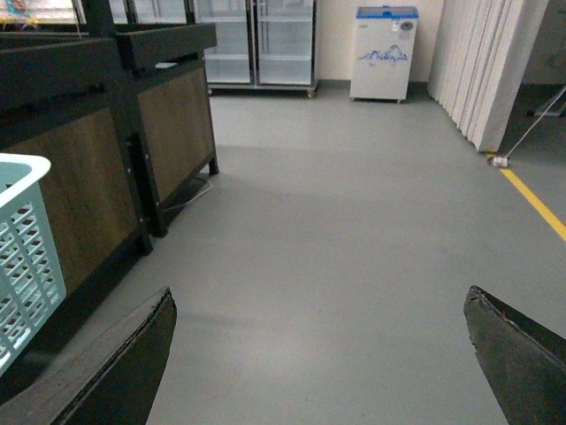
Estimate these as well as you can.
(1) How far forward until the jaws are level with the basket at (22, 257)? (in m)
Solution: About 0.249 m, forward only.
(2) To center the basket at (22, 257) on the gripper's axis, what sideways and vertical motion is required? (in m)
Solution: Go 0.311 m left and 0.173 m down.
